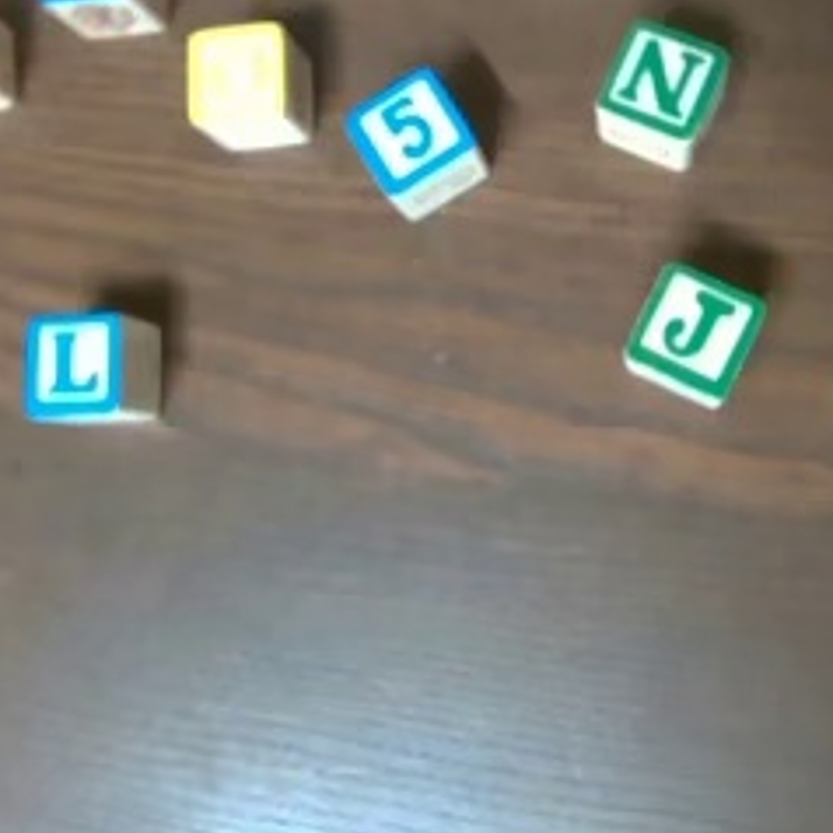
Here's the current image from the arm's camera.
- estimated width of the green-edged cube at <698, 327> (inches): 1.2
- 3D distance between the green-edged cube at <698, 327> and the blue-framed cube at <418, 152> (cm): 9.5
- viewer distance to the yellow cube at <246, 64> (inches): 13.6
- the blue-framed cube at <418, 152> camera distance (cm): 33.2
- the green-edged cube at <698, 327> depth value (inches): 12.3
